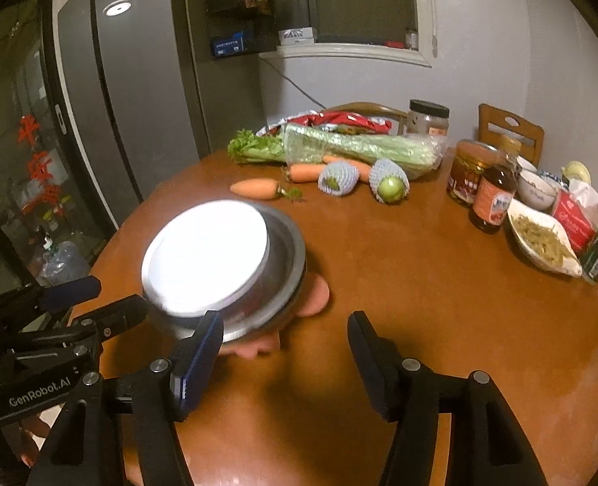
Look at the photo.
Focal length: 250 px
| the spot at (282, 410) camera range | 167 mm |
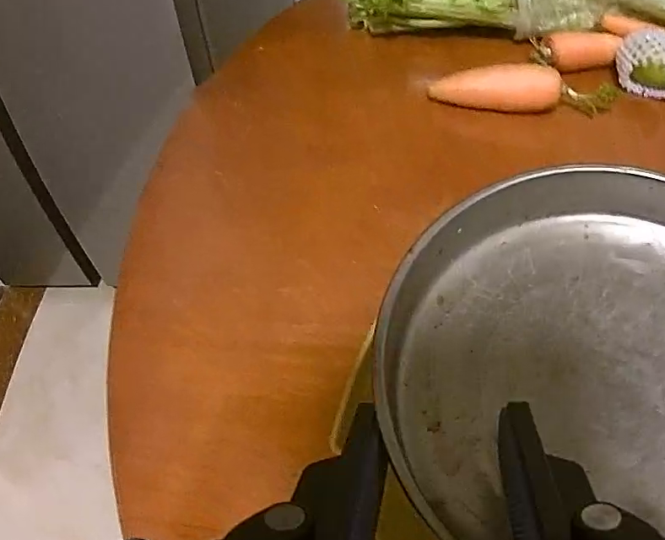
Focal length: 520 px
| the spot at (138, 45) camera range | 761 mm |
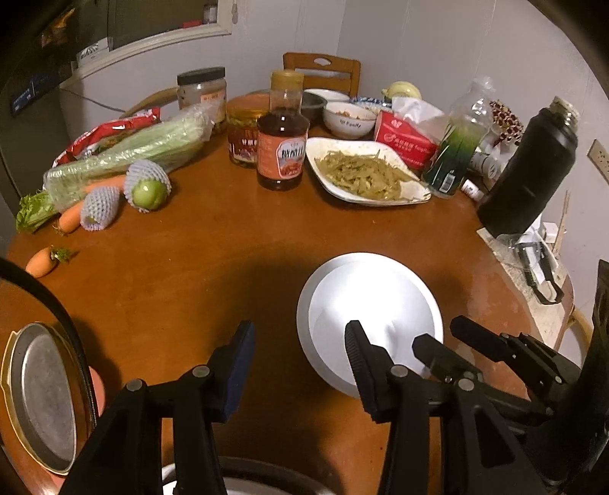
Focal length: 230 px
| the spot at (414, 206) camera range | 314 mm |
